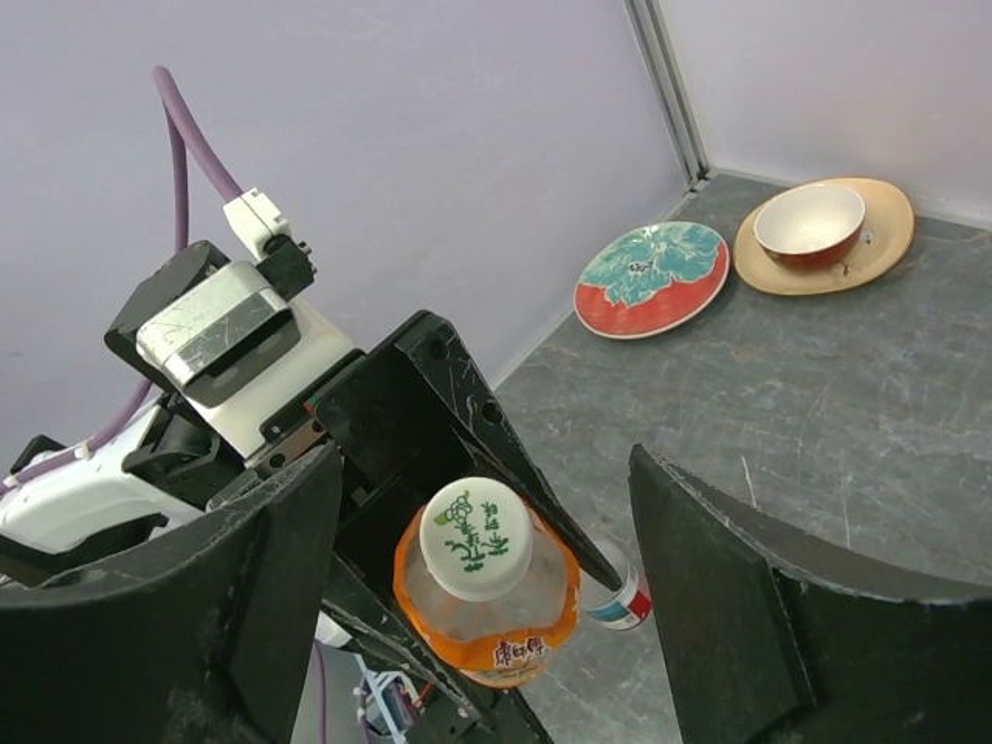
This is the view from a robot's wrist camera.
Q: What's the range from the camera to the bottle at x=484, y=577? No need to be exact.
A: The camera sees the bottle at x=484, y=577 at a depth of 156 millimetres.
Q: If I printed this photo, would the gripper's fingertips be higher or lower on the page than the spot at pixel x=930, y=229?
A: In the photo, the gripper's fingertips appear lower than the spot at pixel x=930, y=229.
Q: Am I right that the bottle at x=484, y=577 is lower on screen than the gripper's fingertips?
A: Yes.
